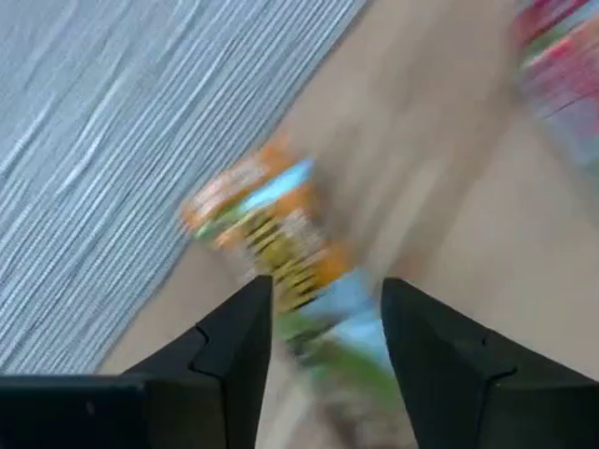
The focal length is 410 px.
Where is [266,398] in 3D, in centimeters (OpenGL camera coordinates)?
(-1.1, -6.0, -13.8)

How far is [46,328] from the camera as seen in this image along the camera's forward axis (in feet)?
0.442

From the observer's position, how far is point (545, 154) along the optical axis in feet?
0.446

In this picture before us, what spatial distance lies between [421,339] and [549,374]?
1.00 inches

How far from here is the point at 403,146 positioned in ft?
0.446

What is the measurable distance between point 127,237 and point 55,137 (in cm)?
4.1

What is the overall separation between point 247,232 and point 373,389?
66 millimetres

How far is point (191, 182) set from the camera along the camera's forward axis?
0.134 m

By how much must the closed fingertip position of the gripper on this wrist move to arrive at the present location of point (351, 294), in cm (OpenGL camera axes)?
(0.6, -0.2, -1.5)

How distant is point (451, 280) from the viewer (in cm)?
13.8

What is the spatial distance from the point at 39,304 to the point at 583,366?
7.41 inches

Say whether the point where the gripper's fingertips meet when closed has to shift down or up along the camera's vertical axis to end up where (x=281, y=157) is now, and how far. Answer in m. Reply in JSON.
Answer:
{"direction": "up", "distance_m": 0.042}

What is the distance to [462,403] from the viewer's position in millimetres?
68

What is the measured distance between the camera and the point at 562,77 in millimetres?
123

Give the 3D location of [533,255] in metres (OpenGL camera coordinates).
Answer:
(0.080, -0.010, -0.138)

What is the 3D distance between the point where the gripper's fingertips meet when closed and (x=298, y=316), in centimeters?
1.8

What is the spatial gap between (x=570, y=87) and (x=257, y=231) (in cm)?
10.5

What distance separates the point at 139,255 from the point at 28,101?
6.2 cm

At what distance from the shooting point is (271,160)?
127mm

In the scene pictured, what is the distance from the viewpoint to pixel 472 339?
0.234 ft

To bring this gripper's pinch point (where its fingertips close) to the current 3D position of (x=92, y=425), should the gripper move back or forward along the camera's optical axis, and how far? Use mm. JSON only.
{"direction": "back", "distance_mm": 75}

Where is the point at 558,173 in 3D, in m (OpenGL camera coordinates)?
(0.088, 0.017, -0.136)
